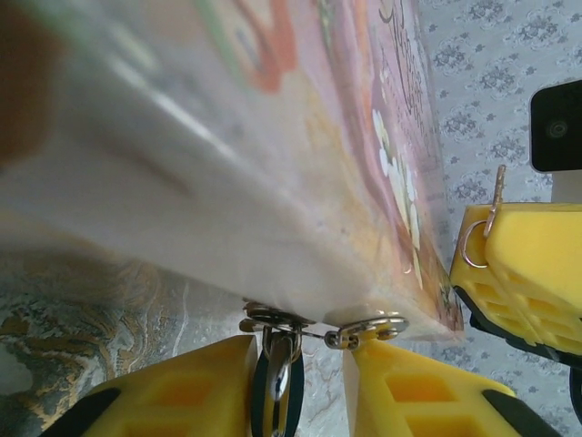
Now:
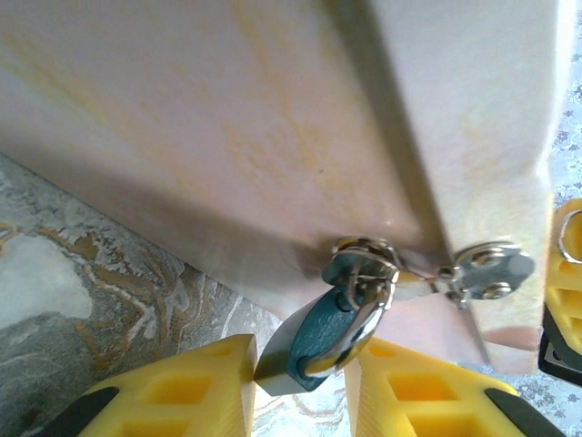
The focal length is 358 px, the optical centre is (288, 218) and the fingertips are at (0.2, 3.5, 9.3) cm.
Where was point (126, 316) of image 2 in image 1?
[70, 374]
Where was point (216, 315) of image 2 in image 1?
[164, 343]
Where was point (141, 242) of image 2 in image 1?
[73, 302]
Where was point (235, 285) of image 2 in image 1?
[179, 311]
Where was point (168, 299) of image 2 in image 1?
[111, 344]
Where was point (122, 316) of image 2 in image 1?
[65, 375]
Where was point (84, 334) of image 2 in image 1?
[28, 404]
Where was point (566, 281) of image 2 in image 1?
[477, 277]
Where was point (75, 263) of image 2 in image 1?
[6, 344]
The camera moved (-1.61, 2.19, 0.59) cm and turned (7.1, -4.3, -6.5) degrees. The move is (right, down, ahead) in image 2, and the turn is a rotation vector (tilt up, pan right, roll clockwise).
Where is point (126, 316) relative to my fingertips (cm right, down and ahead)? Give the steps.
Match in image 1: (70, 374)
Lens distortion: small
Without the rotation = (70, 374) rotated by (-7.1, 4.3, 6.5) degrees = (75, 396)
Shift in y = 396 − 316 = 80 px
Pixels from centre = 396 − 218 = 178 px
Depth = (focal length × move down − pixels from centre × move ahead) ÷ shift = (358 × 2.19 − 178 × 0.59) ÷ 80 = (784.02 − 105.02) ÷ 80 = 679 ÷ 80 = 8.5 cm
Right of the camera = (x − centre x) × depth ÷ focal length = (126 − 288) × 8.5 ÷ 358 = -3.8 cm
Down from the camera = (y − centre y) × depth ÷ focal length = (316 − 218) × 8.5 ÷ 358 = 2.3 cm
From the fingertips = (right, down, depth) − fingertips = (-3.8, 2.3, 8.5) − (0.2, 3.5, 9.3) = (-4.0, -1.2, -0.8) cm
Between the fingers? maybe
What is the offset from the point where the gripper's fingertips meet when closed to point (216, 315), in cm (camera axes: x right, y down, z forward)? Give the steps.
Match in image 1: (164, 343)
Lens distortion: small
Without the rotation = (164, 343) rotated by (-7.1, 4.3, 6.5) degrees = (172, 377)
Shift in y = 377 − 315 = 62 px
Pixels from centre = 377 − 218 = 159 px
Depth = (focal length × move down − pixels from centre × move ahead) ÷ shift = (358 × 2.19 − 159 × 0.59) ÷ 62 = (784.02 − 93.81) ÷ 62 = 690.21 ÷ 62 = 11.1 cm
Right of the camera = (x − centre x) × depth ÷ focal length = (216 − 288) × 11.1 ÷ 358 = -2.2 cm
Down from the camera = (y − centre y) × depth ÷ focal length = (315 − 218) × 11.1 ÷ 358 = 3.0 cm
From the fingertips = (right, down, depth) − fingertips = (-2.2, 3.0, 11.1) − (0.2, 3.5, 9.3) = (-2.4, -0.5, 1.8) cm
Between the fingers? no
